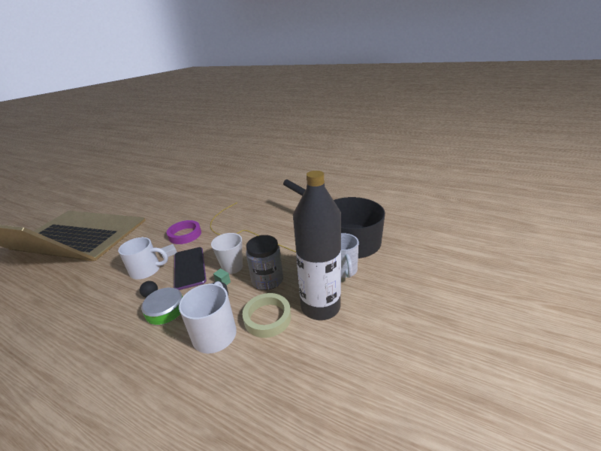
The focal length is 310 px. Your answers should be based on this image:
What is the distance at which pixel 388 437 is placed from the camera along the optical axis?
1.523ft

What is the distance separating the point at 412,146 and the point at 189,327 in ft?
4.321

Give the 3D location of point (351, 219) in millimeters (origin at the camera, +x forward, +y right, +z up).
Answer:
(944, 153, 19)

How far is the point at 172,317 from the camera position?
0.673 m

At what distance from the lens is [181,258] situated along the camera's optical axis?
0.857 meters

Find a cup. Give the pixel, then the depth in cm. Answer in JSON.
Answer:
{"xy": [230, 256], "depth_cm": 76.2}

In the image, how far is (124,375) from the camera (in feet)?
1.897

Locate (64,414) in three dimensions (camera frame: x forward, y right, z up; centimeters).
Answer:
(52.4, -39.5, -31.6)

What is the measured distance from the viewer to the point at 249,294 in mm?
735

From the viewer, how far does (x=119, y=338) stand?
650mm

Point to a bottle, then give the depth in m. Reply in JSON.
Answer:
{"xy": [318, 249], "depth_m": 0.558}

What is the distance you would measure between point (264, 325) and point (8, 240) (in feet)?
2.451

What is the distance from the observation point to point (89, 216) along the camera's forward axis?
1.091 metres

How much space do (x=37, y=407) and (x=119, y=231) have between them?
1.801 ft

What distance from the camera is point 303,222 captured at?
54.0cm

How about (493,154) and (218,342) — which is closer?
(218,342)

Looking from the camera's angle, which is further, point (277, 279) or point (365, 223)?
point (365, 223)

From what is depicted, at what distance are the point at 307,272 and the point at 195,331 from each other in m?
0.232

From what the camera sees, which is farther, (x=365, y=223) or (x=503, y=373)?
(x=365, y=223)

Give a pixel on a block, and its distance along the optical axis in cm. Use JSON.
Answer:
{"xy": [221, 276], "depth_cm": 74.8}
